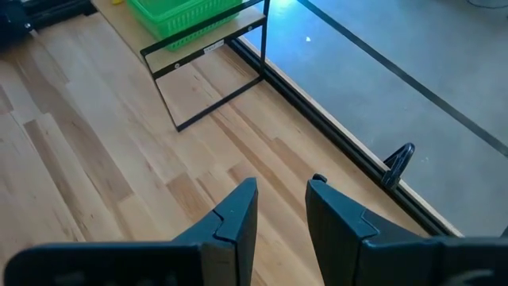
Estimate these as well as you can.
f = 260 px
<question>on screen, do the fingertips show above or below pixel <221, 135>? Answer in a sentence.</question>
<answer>In the picture, the fingertips are below pixel <221, 135>.</answer>
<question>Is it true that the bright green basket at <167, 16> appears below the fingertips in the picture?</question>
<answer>No.</answer>
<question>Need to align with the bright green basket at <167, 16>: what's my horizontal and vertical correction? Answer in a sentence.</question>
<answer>You'd go 0.118 meters to the left and 0.089 meters up.</answer>
